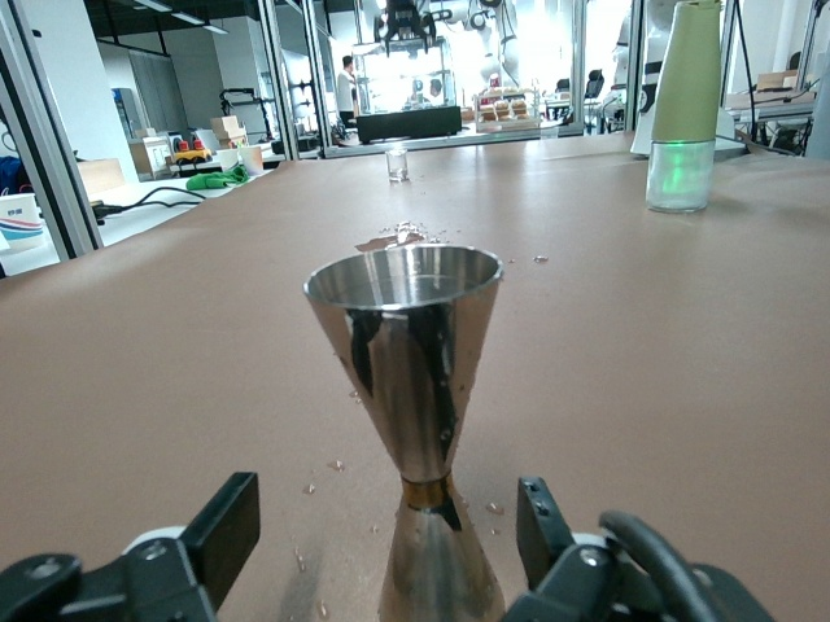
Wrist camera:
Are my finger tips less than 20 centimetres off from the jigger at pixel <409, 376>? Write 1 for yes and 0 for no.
1

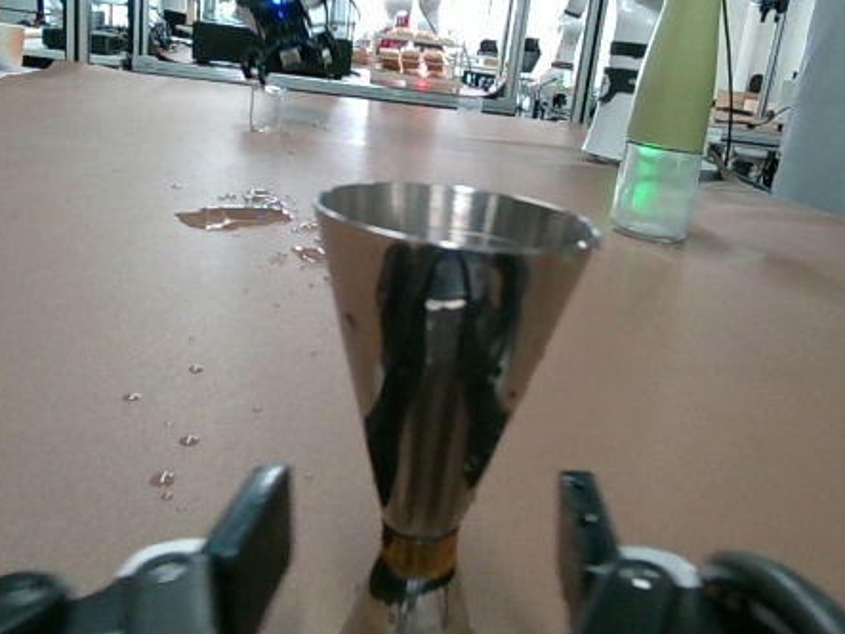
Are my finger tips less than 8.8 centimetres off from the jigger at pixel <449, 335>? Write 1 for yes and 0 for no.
1

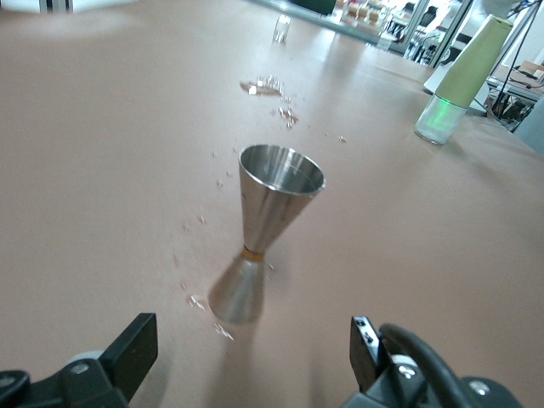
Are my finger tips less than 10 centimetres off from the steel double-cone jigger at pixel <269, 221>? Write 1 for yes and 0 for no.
1

